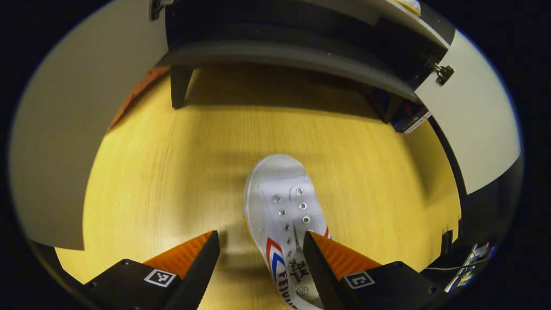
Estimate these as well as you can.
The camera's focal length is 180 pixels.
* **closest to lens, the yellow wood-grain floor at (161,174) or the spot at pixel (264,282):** The spot at pixel (264,282)
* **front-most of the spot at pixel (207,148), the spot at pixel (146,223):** The spot at pixel (146,223)
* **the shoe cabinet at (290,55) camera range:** 176 mm
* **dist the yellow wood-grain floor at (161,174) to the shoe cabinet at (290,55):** 232 mm
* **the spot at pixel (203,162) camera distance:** 206 mm
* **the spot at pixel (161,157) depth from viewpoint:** 195 mm
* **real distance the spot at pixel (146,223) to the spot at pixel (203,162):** 117 mm
